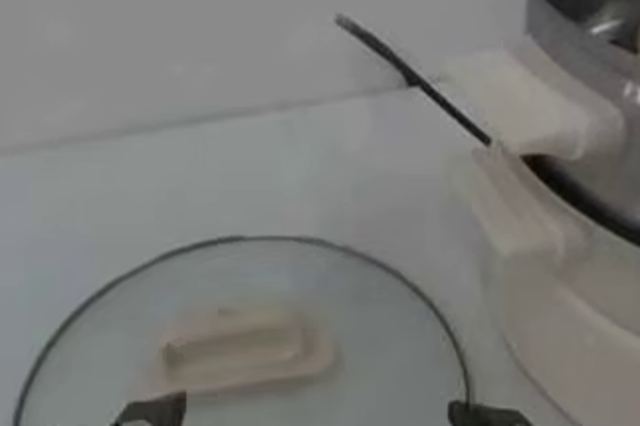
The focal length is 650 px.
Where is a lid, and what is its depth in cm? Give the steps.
Position in the image: (244, 363)
Endpoints: (23, 393), (453, 336)
Size in pixels = √((453 − 23)² + (393 − 336)²) = 434 px
Actual size ≈ 28.1 cm
Depth = focal length × actual size / size in pixels = 650 × 28.1 / 434 = 42.1 cm
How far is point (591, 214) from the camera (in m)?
0.297
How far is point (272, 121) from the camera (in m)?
0.638
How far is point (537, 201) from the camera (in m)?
0.322
